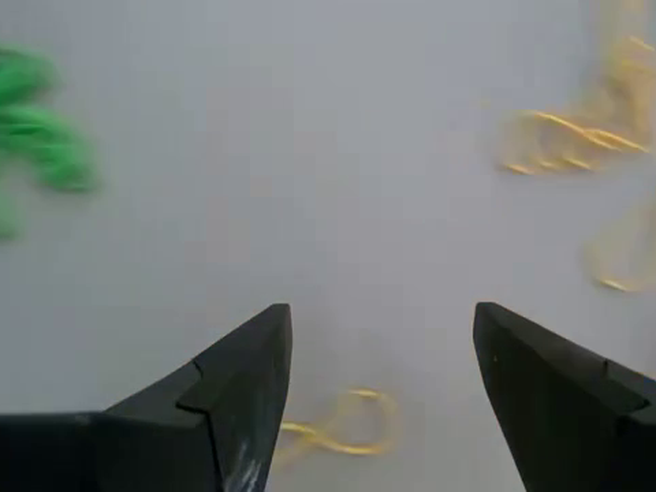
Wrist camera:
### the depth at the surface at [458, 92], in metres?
0.226 m.

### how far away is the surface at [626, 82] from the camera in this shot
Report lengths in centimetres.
22.7 cm.

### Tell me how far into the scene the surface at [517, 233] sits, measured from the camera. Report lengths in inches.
8.8 in.

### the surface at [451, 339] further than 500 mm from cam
Nope.

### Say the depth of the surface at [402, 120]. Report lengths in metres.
0.225 m.

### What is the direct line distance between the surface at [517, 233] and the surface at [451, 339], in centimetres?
6.3 cm.

